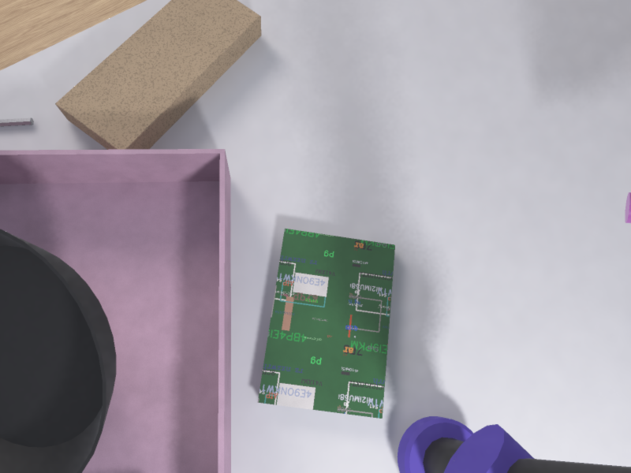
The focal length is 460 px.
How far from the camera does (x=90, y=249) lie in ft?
1.697

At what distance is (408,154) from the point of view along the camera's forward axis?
0.595 metres

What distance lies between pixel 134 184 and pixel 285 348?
0.869ft

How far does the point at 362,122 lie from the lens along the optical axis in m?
0.603

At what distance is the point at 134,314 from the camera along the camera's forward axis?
1.642 feet

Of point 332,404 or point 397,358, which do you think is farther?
point 397,358

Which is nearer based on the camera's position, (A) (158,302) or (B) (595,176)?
(A) (158,302)

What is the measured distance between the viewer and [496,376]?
0.520 meters

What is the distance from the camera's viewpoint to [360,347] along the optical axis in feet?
1.637

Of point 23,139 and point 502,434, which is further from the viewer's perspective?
point 23,139

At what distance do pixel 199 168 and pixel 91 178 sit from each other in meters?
0.129

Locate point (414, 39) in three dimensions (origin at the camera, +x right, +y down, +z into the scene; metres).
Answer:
(0.141, -0.282, 0.652)

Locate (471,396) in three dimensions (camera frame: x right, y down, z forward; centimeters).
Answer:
(17.4, 17.9, 51.1)

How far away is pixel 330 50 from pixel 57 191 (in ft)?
1.293

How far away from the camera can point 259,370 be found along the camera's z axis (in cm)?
49.8

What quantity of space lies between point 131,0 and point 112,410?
1499mm

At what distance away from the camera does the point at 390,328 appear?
525mm
